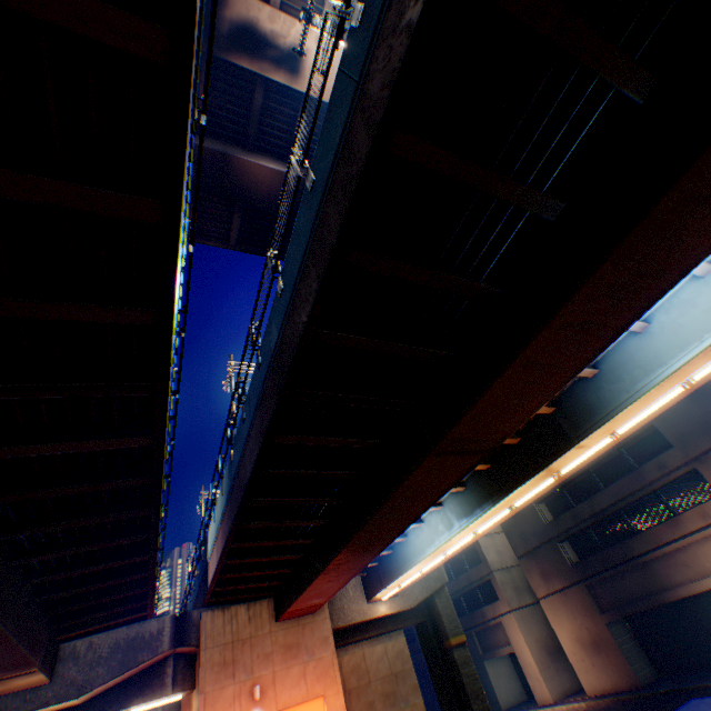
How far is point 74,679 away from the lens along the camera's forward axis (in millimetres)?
14609

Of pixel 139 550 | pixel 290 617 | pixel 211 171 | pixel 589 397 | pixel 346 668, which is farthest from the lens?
pixel 346 668

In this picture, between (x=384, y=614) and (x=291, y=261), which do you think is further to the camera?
(x=384, y=614)

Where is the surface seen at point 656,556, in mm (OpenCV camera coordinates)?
(18504, 12348, 21891)

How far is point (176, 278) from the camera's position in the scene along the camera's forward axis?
5277mm

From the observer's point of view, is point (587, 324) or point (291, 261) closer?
point (587, 324)

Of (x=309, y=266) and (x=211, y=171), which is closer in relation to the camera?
(x=309, y=266)

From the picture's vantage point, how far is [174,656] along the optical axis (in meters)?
17.2

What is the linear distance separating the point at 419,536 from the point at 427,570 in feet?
11.6

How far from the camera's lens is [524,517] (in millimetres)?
29812

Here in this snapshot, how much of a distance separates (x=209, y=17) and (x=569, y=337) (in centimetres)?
1654

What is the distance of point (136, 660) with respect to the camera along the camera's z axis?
15.6m

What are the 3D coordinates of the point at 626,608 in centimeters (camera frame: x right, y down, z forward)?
(1737, 1623, 2283)

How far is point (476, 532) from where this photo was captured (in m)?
15.6

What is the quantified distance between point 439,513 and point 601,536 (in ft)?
58.5

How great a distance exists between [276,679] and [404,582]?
24.5 feet

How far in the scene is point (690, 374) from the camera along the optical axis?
30.1 feet

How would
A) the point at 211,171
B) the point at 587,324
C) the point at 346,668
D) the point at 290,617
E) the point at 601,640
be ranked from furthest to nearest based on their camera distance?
the point at 601,640 → the point at 346,668 → the point at 290,617 → the point at 211,171 → the point at 587,324

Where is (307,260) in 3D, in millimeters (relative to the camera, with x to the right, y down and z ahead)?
(-932, -1832, 6855)

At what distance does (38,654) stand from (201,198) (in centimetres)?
2005

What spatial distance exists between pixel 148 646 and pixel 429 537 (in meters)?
13.6

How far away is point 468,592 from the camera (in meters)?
35.0

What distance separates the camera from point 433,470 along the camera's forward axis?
9266 millimetres
